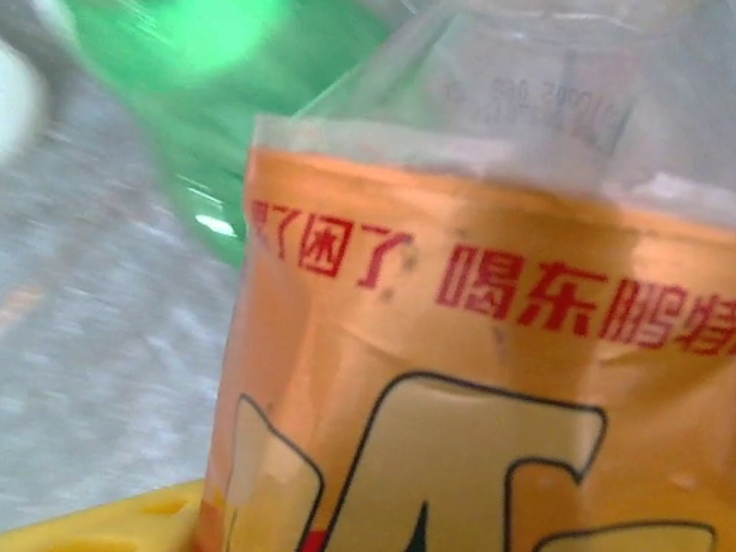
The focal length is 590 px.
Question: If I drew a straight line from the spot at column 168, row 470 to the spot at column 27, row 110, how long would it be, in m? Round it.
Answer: 0.12 metres

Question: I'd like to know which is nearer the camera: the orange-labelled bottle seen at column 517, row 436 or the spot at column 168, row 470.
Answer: the orange-labelled bottle seen at column 517, row 436

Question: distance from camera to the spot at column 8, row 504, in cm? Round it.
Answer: 22 centimetres

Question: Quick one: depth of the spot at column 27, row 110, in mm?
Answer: 187 millimetres

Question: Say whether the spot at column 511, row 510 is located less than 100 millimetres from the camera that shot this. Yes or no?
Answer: yes

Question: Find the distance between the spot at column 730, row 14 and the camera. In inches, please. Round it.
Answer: 5 inches

